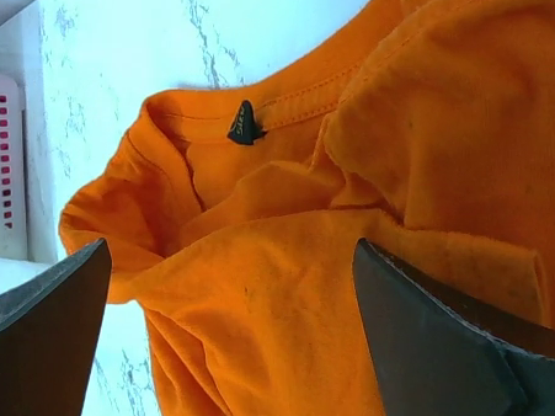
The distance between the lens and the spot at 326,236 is 0.149 meters.
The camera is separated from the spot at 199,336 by 0.192 meters.
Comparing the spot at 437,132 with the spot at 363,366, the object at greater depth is the spot at 363,366.
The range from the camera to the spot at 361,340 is 0.150 meters.
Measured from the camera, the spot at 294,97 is 0.166 meters away.
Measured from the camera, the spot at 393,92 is 0.122 meters away.
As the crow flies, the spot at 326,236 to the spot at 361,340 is 0.033 meters.
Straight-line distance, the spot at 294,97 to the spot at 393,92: 0.051 meters.
